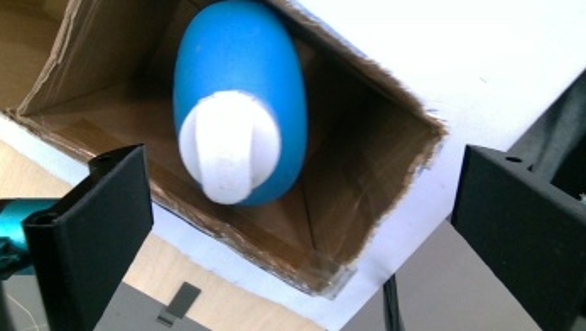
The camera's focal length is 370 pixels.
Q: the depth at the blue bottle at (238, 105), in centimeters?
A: Roughly 10.9 cm.
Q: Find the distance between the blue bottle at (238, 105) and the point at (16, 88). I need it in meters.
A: I get 0.120 m.
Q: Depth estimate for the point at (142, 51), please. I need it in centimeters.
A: Close to 24.0 cm.
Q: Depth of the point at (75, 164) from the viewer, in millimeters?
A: The point at (75, 164) sits about 316 mm away.
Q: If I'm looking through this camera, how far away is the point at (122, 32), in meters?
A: It's roughly 0.185 m from the lens.
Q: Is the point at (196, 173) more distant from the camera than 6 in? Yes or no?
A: No
